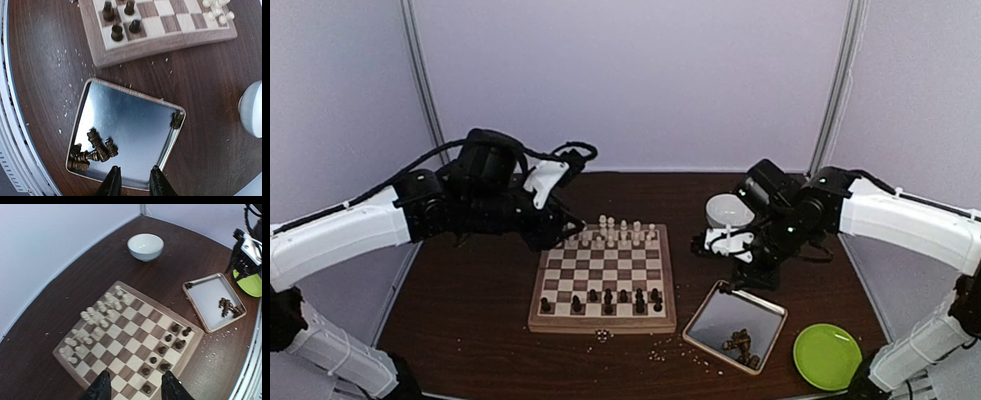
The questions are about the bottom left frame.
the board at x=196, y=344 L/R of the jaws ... Right.
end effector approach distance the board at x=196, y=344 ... 17.3 cm.
